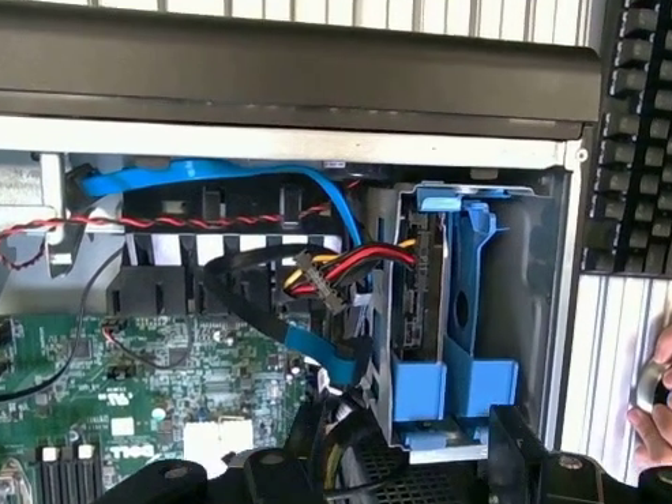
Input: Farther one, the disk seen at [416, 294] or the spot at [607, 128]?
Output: The spot at [607, 128]
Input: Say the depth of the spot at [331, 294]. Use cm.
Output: Around 18.1 cm
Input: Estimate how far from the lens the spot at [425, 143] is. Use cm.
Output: Around 19.8 cm
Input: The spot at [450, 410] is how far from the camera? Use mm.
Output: Around 253 mm
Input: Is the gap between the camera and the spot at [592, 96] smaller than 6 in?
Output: No
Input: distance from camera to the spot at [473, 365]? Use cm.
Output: Around 22.9 cm
